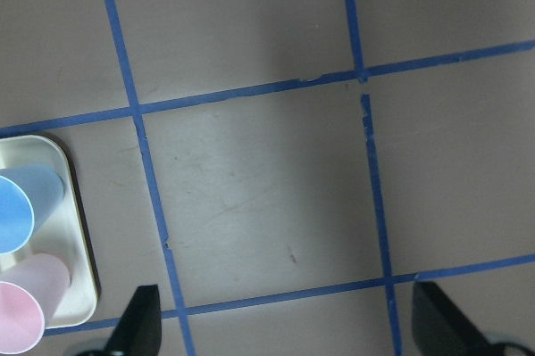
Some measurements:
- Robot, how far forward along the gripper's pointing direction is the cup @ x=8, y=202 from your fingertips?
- about 8.9 inches
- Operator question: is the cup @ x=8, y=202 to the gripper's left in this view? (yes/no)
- yes
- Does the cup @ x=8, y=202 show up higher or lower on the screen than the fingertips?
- higher
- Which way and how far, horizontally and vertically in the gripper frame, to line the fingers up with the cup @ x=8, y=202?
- left 9.5 inches and down 0.9 inches
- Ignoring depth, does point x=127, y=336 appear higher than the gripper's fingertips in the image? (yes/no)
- no
